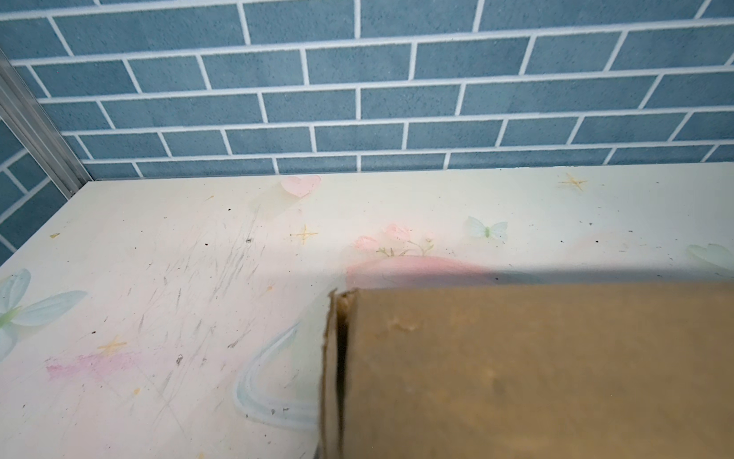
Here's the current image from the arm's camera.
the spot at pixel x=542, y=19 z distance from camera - 14 inches
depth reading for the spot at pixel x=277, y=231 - 13 inches
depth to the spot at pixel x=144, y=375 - 8 inches
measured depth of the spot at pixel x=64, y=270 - 11 inches
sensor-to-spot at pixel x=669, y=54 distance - 15 inches
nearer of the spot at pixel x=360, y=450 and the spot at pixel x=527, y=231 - the spot at pixel x=360, y=450
